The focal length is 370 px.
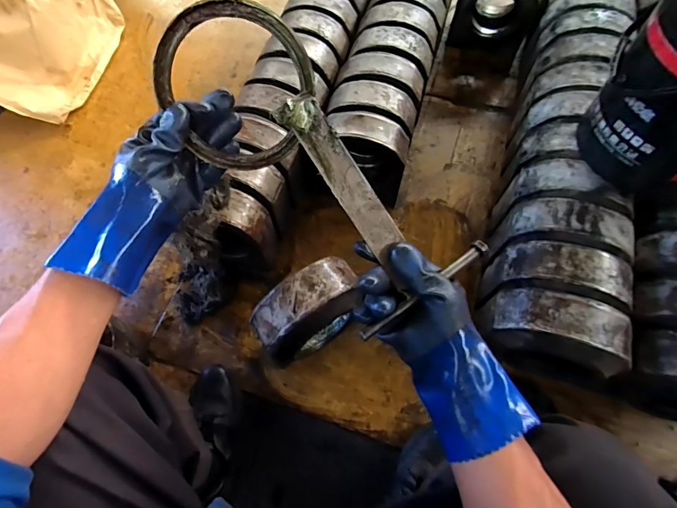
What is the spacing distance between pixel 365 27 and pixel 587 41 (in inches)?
21.96

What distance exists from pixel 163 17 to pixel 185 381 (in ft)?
4.67

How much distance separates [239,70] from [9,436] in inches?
49.99

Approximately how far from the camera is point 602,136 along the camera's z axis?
0.74m

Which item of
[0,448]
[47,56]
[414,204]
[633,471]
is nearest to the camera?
[0,448]

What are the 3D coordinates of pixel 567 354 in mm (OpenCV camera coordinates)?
(400, 176, 687)

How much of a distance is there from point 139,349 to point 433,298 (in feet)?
2.57

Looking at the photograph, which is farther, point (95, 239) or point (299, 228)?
point (299, 228)

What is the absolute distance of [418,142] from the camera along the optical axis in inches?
45.19

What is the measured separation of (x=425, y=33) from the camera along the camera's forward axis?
1029 mm

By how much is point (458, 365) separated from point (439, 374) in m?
0.02

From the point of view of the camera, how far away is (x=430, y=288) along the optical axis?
0.35 m

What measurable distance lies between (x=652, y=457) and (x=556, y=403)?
209 millimetres

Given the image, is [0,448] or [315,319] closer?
[0,448]

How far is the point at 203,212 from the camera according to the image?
27.65 inches

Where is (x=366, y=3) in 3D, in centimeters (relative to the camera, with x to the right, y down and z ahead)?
(8.4, -77.4, 115.6)

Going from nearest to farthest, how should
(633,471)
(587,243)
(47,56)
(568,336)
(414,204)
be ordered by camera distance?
(633,471) < (568,336) < (587,243) < (414,204) < (47,56)

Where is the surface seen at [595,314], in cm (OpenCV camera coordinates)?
(42.7, 10.1, 65.7)

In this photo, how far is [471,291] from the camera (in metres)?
0.96

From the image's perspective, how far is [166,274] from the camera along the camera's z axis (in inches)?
37.81

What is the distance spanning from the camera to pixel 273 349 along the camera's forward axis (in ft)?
2.22

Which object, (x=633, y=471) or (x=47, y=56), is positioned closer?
(x=633, y=471)

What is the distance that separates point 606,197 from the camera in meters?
0.76
